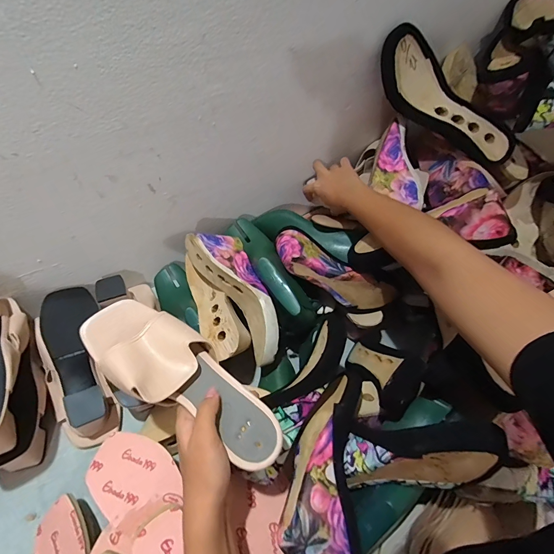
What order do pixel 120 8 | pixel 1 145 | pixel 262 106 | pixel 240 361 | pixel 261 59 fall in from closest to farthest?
pixel 120 8
pixel 1 145
pixel 261 59
pixel 262 106
pixel 240 361

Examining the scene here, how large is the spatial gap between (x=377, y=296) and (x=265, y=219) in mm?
257

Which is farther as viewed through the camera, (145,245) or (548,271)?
(145,245)

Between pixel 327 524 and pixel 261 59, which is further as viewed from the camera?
pixel 261 59

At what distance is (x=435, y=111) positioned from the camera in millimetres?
516

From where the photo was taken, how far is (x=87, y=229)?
51.3 cm

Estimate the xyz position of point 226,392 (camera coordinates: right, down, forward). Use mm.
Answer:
(-51, 116, 336)

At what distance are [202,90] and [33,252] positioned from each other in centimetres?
34.5

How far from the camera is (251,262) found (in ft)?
1.772

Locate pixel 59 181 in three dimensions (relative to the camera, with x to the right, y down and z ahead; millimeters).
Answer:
(-283, -124, 431)

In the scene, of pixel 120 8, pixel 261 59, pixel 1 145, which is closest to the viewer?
pixel 120 8

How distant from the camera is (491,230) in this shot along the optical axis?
48.6cm

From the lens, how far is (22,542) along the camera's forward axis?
17.41 inches

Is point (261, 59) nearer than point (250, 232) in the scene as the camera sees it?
Yes

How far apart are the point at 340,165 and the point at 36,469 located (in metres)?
0.673

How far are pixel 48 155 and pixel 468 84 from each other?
62.4 centimetres

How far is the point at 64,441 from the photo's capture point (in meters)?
0.507

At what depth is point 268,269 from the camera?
51.3 cm

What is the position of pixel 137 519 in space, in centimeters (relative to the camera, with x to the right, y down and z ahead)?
(-15.5, 27.1, 37.1)

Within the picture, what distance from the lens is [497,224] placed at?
48.3 cm

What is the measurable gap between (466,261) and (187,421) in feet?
1.012

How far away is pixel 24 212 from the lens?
443mm

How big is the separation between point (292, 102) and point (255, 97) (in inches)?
2.80
